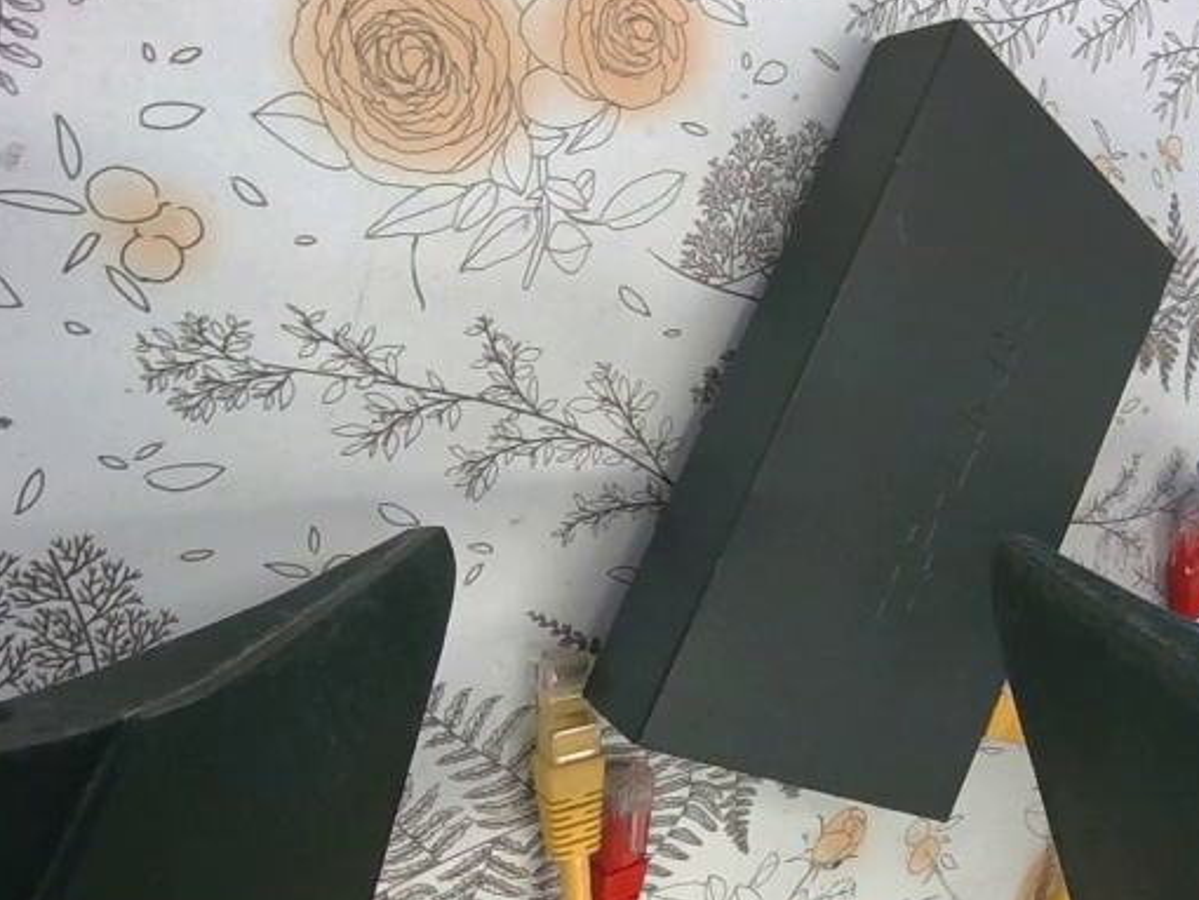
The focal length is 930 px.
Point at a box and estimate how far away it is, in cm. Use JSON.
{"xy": [915, 405], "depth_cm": 19.7}
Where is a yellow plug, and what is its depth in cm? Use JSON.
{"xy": [570, 762], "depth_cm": 19.1}
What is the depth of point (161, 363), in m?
0.15
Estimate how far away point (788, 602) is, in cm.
18.7
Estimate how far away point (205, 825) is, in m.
0.08
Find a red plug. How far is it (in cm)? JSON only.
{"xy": [617, 870], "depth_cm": 20.6}
